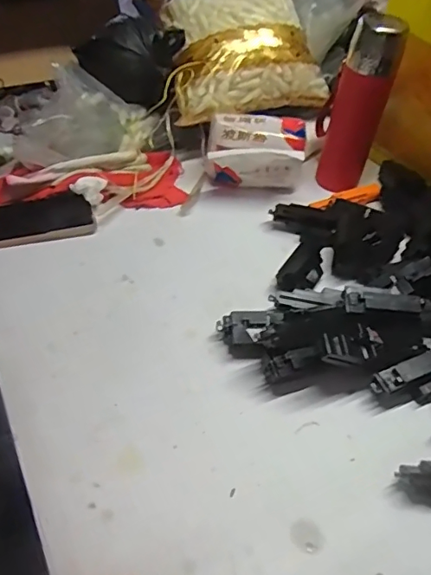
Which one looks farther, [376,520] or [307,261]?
[307,261]

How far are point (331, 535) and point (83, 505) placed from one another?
0.214m

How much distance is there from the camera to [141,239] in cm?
67.0

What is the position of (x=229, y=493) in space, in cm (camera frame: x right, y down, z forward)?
(1.3, 18.4, 46.1)

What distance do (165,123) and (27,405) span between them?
0.464m

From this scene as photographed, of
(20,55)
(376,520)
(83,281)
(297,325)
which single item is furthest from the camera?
(20,55)

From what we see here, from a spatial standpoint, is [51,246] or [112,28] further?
[112,28]

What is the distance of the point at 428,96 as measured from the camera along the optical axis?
2.327 feet

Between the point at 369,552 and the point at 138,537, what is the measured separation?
0.634 ft

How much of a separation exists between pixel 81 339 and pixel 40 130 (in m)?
0.304

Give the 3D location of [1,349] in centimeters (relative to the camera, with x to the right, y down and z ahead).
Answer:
(-22.3, 6.4, 52.9)

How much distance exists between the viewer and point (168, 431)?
492mm

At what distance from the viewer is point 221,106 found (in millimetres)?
750

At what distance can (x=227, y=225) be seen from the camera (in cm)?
71.3

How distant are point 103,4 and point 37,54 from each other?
0.563 ft

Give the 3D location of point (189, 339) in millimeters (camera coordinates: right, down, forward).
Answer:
(-29, 57, 569)

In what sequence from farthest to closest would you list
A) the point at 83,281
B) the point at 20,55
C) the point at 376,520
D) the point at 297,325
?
the point at 20,55, the point at 83,281, the point at 297,325, the point at 376,520

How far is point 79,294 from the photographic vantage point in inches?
23.26

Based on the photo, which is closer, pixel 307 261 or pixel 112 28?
pixel 307 261

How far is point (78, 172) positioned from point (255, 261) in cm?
26.6

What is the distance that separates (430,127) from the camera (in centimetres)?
73.1

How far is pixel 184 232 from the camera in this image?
69.5 centimetres

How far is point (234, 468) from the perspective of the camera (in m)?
0.477
